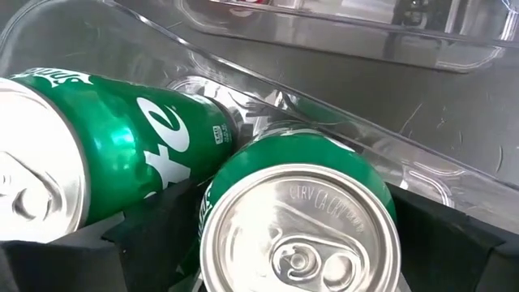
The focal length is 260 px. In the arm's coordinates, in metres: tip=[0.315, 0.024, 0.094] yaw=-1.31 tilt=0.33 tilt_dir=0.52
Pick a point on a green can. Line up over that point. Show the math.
Green can: pixel (107, 138)
Going straight down, the gripper lands at: (286, 194)
Gap right in the picture ≈ -0.054 m
Gap up in the picture ≈ 0.024 m
Picture right, in the arm's axes = (cos(yaw), sin(yaw)) = (cos(-1.31), sin(-1.31)) = (0.258, -0.966)
Picture up, in the arm's axes = (-sin(yaw), cos(yaw)) = (0.966, 0.258)
Move = gap right × picture right + gap up × picture up = -0.054 × (0.258, -0.966) + 0.024 × (0.966, 0.258) = (0.009, 0.058) m
Goal = tip + move = (0.315, 0.024) + (0.009, 0.058) = (0.324, 0.082) m
Distance to move = √(0.009² + 0.058²) = 0.059 m
Lined up already (within 0.02 m)? 0.059 ≥ 0.02, so no
